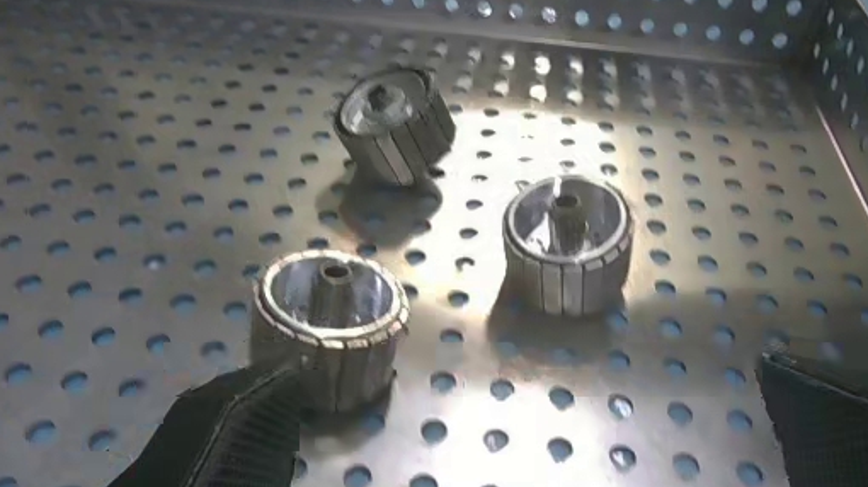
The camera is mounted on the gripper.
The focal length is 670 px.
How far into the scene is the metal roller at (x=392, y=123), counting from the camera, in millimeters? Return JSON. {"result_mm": 213}
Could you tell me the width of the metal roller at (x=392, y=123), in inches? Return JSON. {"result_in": 1.4}
